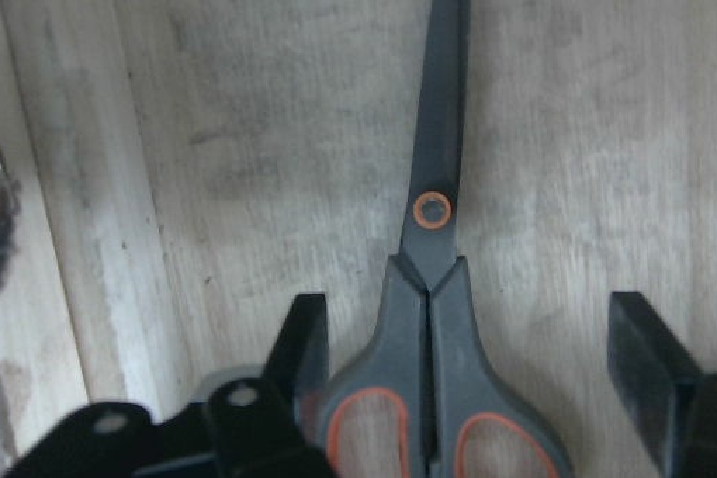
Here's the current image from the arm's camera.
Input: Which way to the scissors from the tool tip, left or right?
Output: To grasp the scissors, the jaws have to slide left.
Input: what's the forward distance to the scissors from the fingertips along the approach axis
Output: Counting only the direction the gripper points, the scissors are ahead of the jaw tips by 0.025 m.
